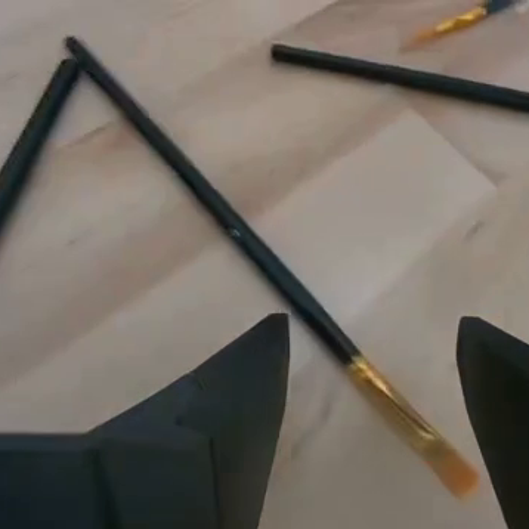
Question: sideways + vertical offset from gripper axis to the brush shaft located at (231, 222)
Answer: left: 4.0 cm, up: 2.0 cm

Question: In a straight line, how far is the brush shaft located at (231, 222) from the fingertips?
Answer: 5.7 cm

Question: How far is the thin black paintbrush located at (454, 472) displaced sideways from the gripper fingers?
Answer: right: 2.1 cm

